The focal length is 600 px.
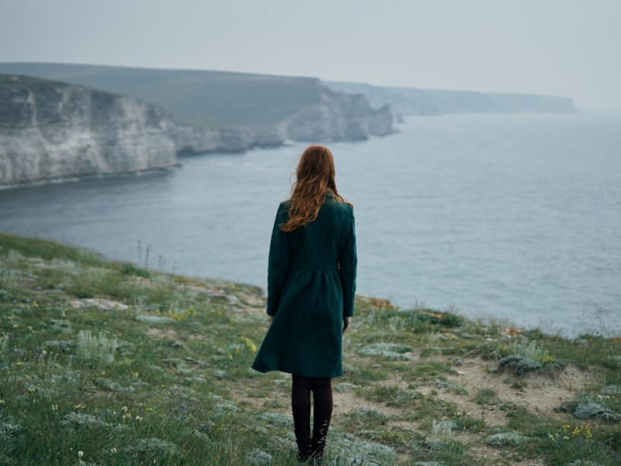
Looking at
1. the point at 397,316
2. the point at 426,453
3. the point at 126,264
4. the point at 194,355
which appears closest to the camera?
the point at 426,453

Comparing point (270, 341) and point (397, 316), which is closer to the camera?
point (270, 341)

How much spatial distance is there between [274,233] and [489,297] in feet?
129

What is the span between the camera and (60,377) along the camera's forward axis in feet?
24.3

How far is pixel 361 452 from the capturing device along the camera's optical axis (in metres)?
6.35

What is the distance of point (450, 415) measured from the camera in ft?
27.4

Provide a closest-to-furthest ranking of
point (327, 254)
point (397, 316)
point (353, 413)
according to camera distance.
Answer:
point (327, 254) < point (353, 413) < point (397, 316)

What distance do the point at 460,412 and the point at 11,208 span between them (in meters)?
74.3

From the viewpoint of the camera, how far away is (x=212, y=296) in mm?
17679

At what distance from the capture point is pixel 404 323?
14.2 m

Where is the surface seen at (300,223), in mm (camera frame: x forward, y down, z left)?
(5582, -92, 96)

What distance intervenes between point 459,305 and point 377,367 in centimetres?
3050

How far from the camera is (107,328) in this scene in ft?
36.3

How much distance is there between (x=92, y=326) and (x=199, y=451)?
21.3ft

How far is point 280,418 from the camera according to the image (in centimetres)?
769

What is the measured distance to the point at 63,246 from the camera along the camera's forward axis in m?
25.8

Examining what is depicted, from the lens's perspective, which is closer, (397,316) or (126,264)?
(397,316)

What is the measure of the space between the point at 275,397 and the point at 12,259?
12092 mm

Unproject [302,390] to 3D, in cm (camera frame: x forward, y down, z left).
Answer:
(571, 151, 8)

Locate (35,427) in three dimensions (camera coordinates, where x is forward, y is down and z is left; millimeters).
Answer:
(5239, 1703, 2411)

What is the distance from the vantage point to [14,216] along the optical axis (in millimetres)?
66750

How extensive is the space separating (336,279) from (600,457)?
3.52 meters

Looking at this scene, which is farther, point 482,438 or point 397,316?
point 397,316
